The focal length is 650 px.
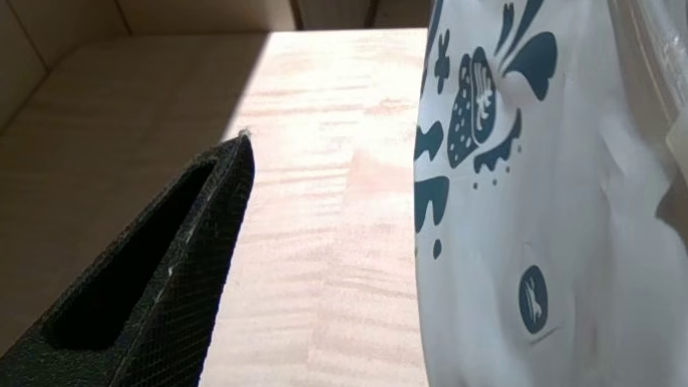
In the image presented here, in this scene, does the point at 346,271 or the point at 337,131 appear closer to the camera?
the point at 346,271

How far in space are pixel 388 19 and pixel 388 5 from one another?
9.3 centimetres

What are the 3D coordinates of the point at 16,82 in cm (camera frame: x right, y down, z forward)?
(-21.2, -7.3, 45.7)

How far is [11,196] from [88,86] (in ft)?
0.337

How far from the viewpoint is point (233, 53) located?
46.7cm

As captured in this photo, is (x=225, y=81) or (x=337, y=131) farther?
(x=225, y=81)

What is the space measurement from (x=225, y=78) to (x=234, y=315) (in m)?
0.193

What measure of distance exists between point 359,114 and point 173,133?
0.114 meters

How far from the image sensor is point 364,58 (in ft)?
1.435

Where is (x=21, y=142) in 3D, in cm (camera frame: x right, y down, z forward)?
(-19.6, -3.2, 43.0)

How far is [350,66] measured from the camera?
433mm

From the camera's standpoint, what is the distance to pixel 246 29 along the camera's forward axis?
48.3 cm

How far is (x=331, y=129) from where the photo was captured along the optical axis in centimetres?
39.1

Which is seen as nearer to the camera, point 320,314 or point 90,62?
point 320,314

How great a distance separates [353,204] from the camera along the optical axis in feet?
1.130

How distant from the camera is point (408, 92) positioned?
0.403m

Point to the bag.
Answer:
(576, 236)

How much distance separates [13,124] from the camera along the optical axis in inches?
17.48
